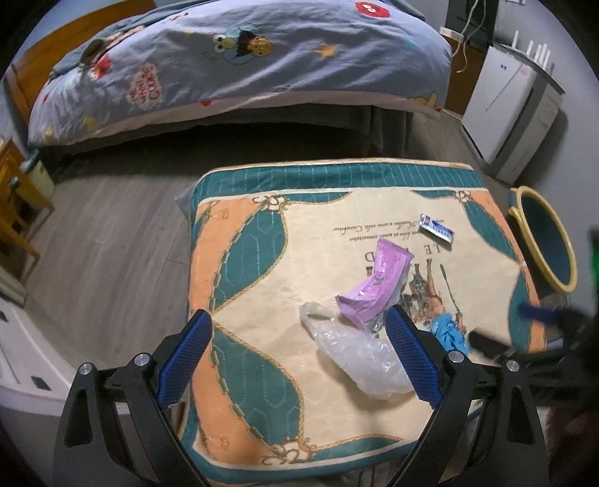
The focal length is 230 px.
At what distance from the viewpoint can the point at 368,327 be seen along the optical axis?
0.213 m

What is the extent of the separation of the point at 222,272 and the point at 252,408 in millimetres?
150

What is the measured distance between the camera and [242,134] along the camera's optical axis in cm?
76.1

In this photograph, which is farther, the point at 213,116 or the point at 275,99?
the point at 213,116

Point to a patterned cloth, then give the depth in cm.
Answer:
[262, 270], 25.2 cm

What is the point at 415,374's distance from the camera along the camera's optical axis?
0.244ft

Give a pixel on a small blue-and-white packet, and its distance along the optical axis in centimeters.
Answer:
(437, 227), 27.5 centimeters

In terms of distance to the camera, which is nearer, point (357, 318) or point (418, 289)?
point (357, 318)

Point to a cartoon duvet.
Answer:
[240, 64]

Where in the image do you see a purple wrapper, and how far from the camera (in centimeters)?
[374,285], 23.0 centimeters

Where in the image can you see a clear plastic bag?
(356, 352)

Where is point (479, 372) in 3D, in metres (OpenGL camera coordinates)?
(0.064, -0.044, -0.054)

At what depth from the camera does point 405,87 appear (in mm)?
343

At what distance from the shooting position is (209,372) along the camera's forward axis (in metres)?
0.191

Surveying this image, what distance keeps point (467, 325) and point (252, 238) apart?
288 millimetres

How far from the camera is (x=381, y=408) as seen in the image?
0.176m

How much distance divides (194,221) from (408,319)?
0.295 meters

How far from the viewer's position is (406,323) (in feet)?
0.299

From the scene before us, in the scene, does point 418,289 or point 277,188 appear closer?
point 418,289

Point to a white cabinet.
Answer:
[502, 101]

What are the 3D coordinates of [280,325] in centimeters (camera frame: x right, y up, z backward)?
(-1.9, -7.8, -22.1)

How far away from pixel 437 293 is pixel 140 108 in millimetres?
844

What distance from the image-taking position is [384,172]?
334 mm
